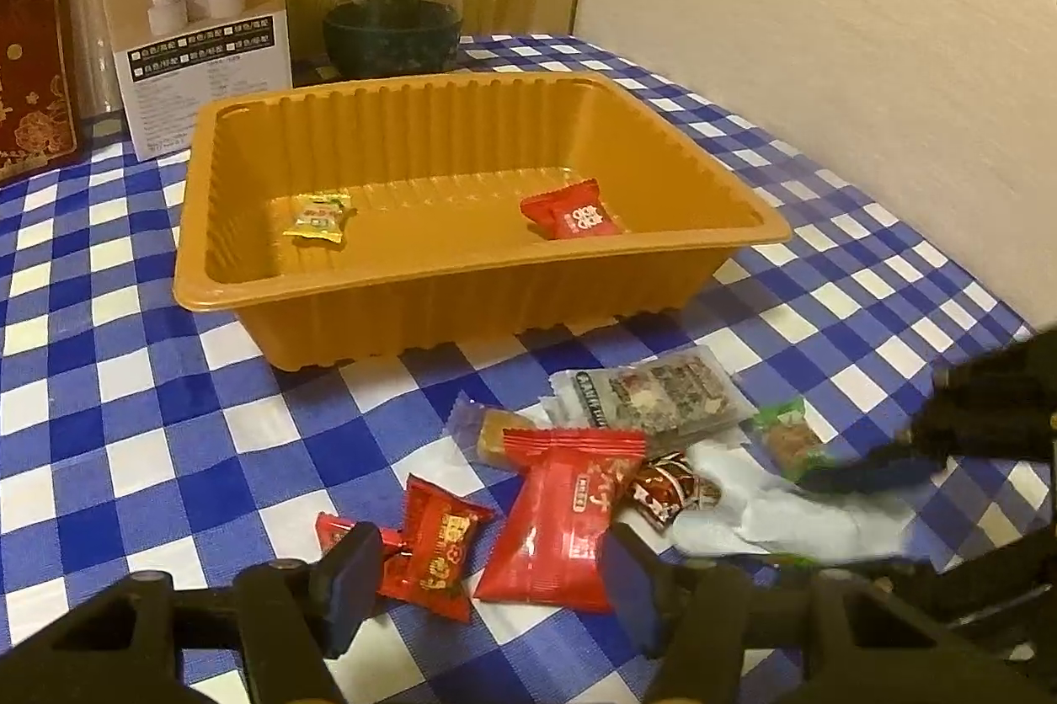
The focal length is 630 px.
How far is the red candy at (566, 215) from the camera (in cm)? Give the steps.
Real span: about 4.3 cm
Opposite edges: (531, 225), (604, 206)
Span in pixels = sqrt((604 - 531)^2 + (225 - 206)^2) = 75 px
Distance from the camera = focal length * real span / span in pixels = 630 * 4.3 / 75 = 36.1 cm
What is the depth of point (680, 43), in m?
0.585
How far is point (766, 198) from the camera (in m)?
0.440
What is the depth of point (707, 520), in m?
0.219
